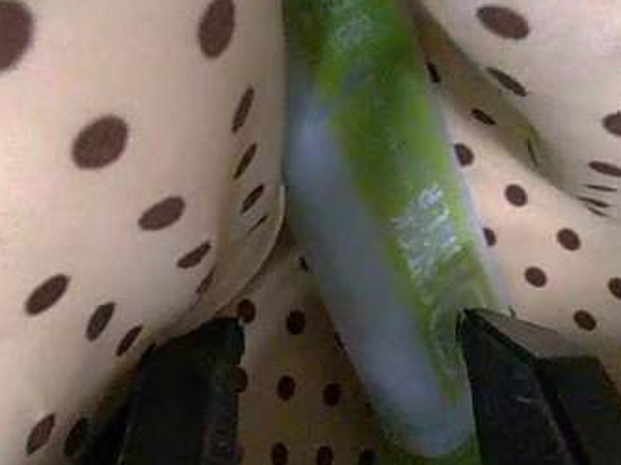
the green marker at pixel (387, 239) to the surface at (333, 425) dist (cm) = 3.8
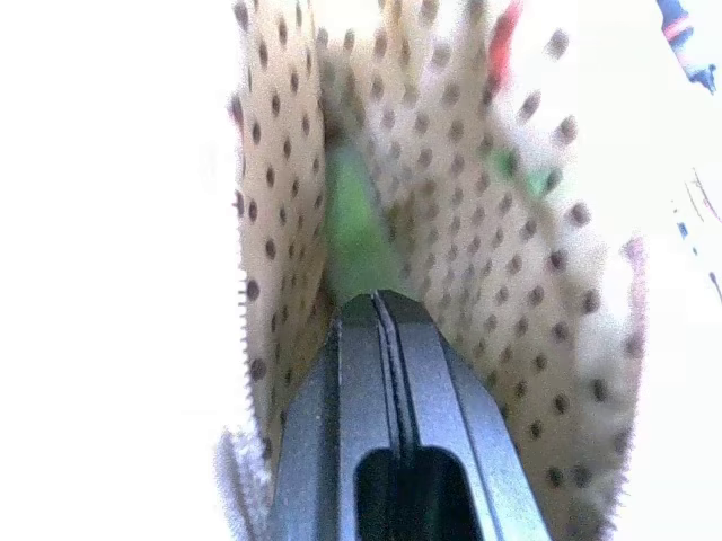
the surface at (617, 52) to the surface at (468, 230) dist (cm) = 5.0
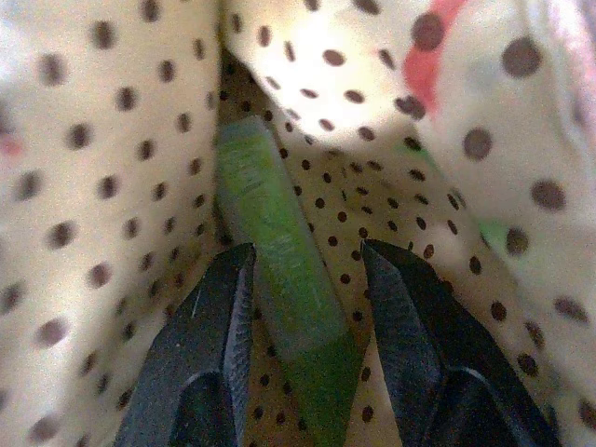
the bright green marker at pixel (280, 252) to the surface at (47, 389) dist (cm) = 6.6
